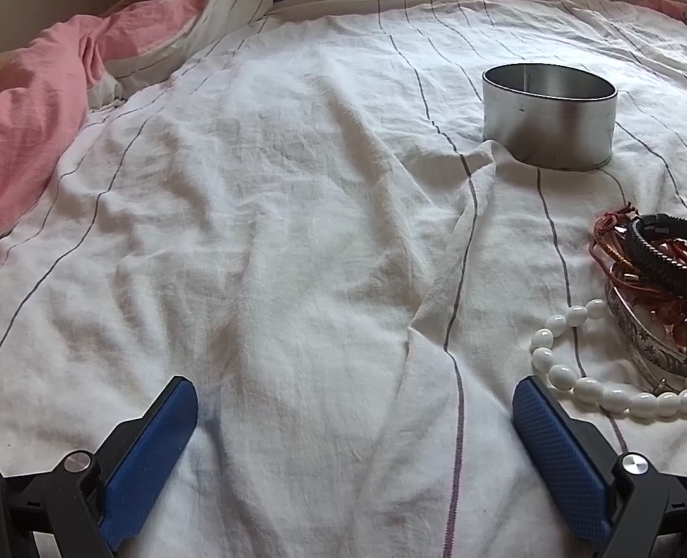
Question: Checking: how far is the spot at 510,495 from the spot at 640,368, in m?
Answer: I get 0.073 m.

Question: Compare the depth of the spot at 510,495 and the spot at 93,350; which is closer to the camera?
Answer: The spot at 510,495, by the look of it.

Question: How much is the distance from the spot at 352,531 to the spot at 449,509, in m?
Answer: Estimated: 0.024 m.

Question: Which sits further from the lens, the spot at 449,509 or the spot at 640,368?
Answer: The spot at 640,368, by depth.

